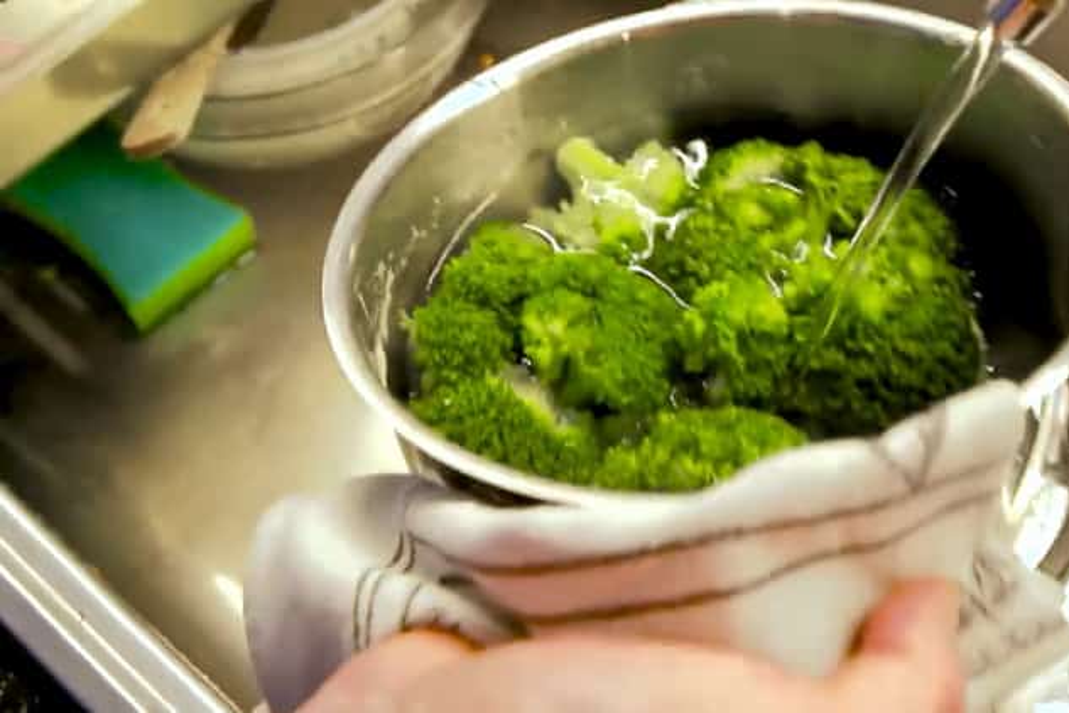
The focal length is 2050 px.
Which of these is closer to the viewer: the wooden spoon handle or the wet broccoli at column 706, row 352?
The wet broccoli.

length the wet broccoli at column 706, row 352 please
About 15.6 cm.

